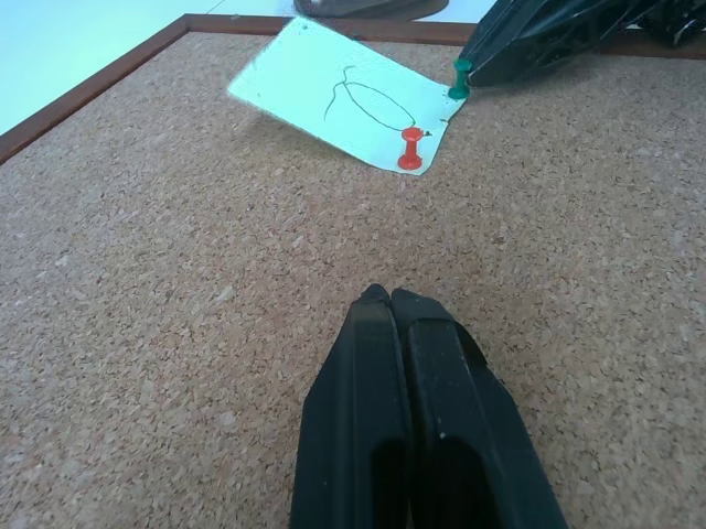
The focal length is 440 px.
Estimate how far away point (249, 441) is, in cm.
9.2
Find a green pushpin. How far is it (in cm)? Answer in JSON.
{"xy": [457, 93], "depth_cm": 16.1}
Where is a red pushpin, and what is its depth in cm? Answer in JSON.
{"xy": [410, 162], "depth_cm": 14.3}
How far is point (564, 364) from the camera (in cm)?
9.3
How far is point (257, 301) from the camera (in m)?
0.12
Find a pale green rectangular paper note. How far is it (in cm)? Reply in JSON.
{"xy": [317, 79], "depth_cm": 15.6}
